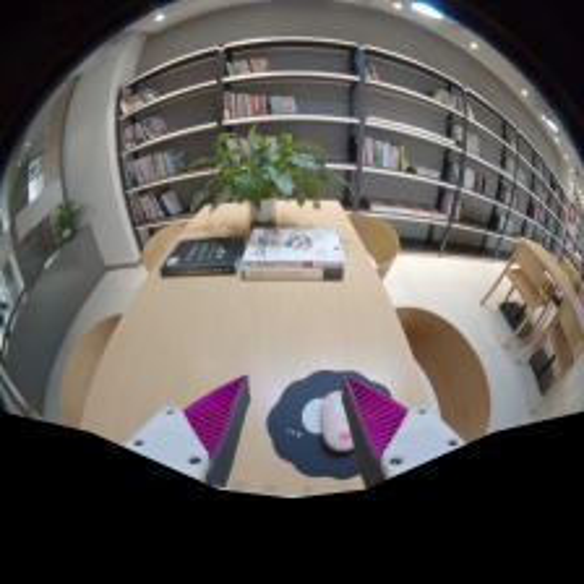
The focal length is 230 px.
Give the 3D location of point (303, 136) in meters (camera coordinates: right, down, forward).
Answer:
(0.100, -1.391, 1.713)

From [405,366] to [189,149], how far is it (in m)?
2.337

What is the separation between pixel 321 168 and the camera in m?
0.596

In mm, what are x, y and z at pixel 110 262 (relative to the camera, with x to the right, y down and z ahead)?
(-2166, -348, 2043)

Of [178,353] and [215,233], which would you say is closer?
[178,353]

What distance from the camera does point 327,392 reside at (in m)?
0.353

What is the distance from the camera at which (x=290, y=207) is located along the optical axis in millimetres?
1027

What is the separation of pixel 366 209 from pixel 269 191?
152.5 cm

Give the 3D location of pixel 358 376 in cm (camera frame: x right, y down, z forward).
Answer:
(11.6, 15.0, 37.0)

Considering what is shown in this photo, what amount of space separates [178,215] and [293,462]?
2.301 meters

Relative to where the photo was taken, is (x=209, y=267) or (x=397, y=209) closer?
(x=209, y=267)

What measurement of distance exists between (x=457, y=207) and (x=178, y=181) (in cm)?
296.4

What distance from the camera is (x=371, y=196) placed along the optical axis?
2.101 m

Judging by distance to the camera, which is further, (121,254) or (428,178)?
(121,254)

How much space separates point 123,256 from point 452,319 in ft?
10.681

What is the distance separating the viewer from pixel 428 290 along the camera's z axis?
1722mm

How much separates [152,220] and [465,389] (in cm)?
265.0

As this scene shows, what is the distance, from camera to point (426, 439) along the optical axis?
0.068 m

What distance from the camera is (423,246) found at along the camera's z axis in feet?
7.396

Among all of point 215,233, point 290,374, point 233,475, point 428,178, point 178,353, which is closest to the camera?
point 233,475

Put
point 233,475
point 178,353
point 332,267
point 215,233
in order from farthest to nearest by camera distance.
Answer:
point 215,233 > point 332,267 > point 178,353 > point 233,475

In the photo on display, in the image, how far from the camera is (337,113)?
4.991 ft

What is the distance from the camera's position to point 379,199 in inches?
81.34
